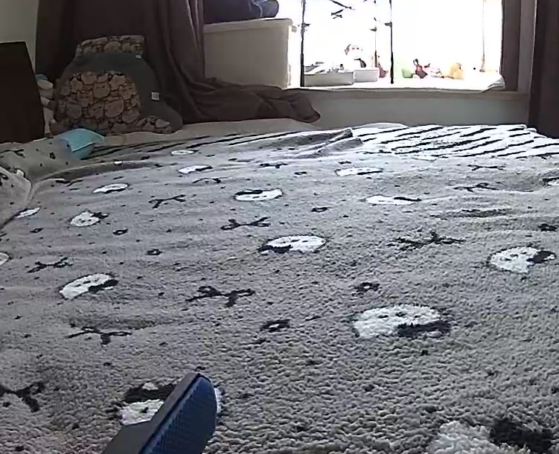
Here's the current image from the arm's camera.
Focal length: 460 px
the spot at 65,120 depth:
1.7 metres
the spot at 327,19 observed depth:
2.1 metres
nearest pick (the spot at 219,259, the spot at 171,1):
the spot at 219,259
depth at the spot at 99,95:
1.7 metres
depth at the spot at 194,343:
0.4 metres
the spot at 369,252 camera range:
0.6 metres
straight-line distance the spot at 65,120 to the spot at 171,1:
0.6 metres
